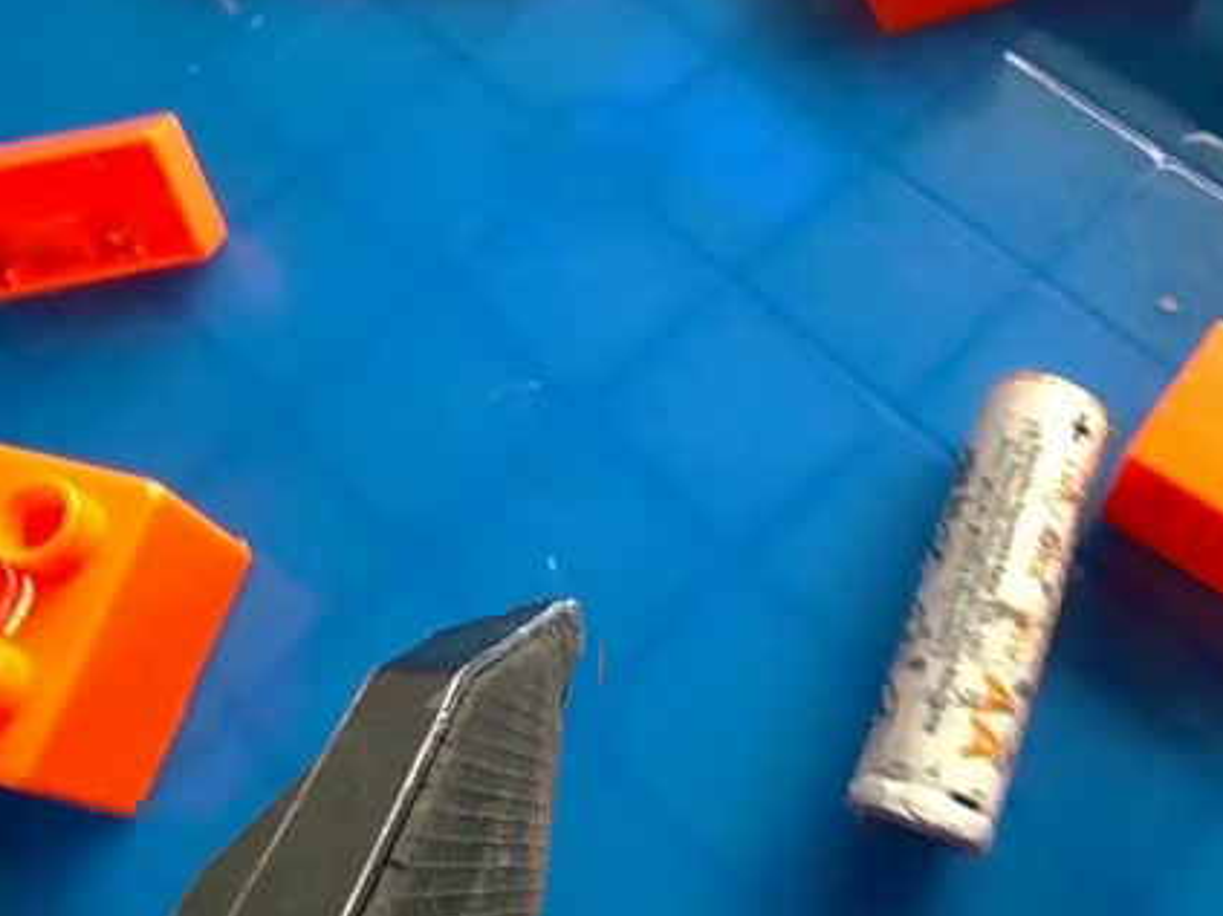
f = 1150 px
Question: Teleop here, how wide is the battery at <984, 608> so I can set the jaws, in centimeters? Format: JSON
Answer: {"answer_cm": 1.3}

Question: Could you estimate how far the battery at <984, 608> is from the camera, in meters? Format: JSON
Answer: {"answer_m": 0.107}

